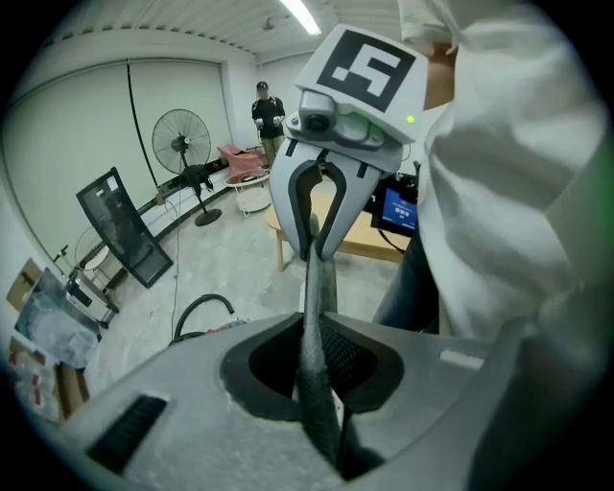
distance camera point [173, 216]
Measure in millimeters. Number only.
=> 1720
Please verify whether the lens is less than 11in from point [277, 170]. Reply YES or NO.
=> YES.
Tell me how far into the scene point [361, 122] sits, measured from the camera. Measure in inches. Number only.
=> 3.4
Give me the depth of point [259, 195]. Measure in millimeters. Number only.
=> 1878
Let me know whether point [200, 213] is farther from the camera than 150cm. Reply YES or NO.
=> YES.
